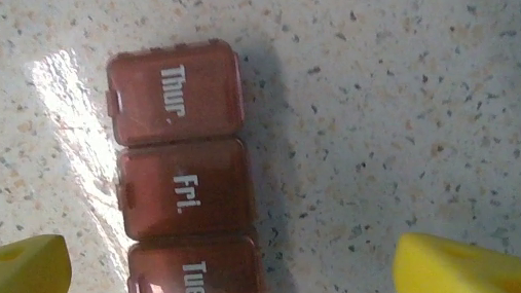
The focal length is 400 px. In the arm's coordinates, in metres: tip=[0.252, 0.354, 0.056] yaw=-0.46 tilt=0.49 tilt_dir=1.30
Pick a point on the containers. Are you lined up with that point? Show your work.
Containers: at (181, 163)
Spot straight below the gripper: (239, 222)
Gap right in the picture ≈ -0.018 m
Gap up in the picture ≈ 0.018 m
Picture right, in the arm's axes = (cos(yaw), sin(yaw)) = (cos(-0.46), sin(-0.46)) = (0.896, -0.444)
Picture up, in the arm's axes = (-sin(yaw), cos(yaw)) = (0.444, 0.896)
Move = gap right * picture right + gap up * picture up = -0.018 * (0.896, -0.444) + 0.018 * (0.444, 0.896) = (-0.008, 0.024) m
New position = tip + move = (0.252, 0.354) + (-0.008, 0.024) = (0.244, 0.378) m
Distance to move = sqrt((-0.008)^2 + 0.024^2) = 0.025 m
Lined up (within 0.02 m)? 0.025 >= 0.02, so no
